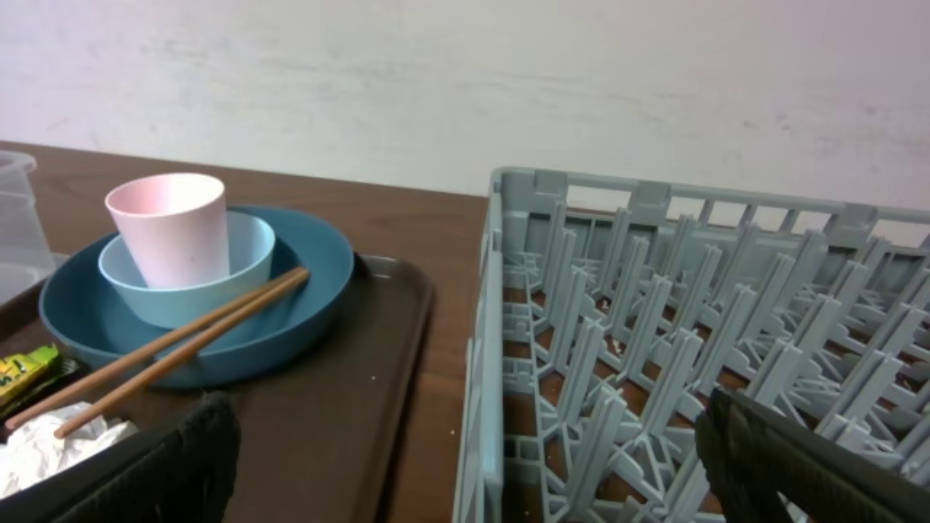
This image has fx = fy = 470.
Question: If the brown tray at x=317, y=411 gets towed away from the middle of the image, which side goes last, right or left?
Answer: right

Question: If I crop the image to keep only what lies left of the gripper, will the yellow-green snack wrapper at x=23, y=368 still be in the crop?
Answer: yes

